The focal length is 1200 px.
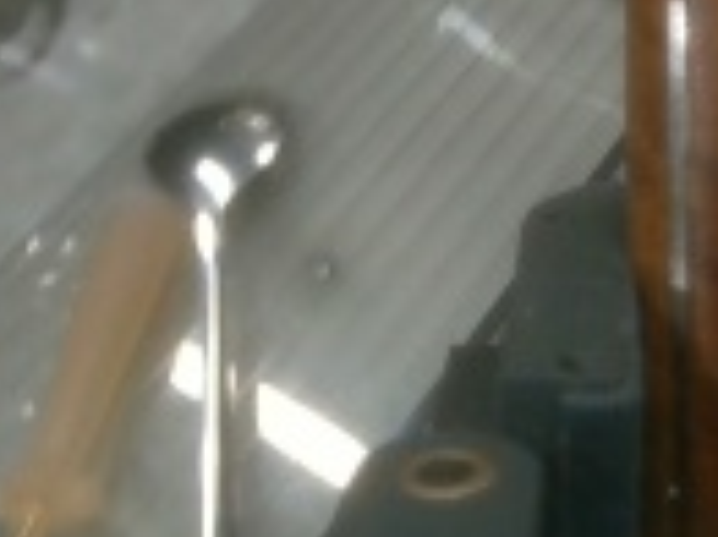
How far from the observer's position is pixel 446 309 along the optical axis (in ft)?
0.94

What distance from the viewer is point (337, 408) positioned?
0.28 metres

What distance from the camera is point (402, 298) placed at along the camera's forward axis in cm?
29.0

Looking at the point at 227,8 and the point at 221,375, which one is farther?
the point at 227,8

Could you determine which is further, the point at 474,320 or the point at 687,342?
the point at 474,320

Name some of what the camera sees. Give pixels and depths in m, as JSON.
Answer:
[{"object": "wooden-handled utensil", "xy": [709, 41], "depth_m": 0.076}]

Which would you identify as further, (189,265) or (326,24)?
(326,24)

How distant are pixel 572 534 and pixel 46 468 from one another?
20.9 centimetres

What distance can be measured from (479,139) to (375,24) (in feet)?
0.17

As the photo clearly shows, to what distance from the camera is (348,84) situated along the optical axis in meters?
0.33

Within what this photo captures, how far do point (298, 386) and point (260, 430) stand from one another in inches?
0.51

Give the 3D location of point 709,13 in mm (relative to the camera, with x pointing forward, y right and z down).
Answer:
(76, 23, -17)

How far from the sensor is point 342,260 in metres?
0.30

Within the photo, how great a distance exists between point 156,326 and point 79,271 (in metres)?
0.04

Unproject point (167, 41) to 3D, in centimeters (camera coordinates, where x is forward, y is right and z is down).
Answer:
(33.2, -4.9, -6.1)

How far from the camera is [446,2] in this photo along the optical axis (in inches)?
13.45

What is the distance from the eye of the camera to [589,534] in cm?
7.2

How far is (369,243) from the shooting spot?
30.1 cm
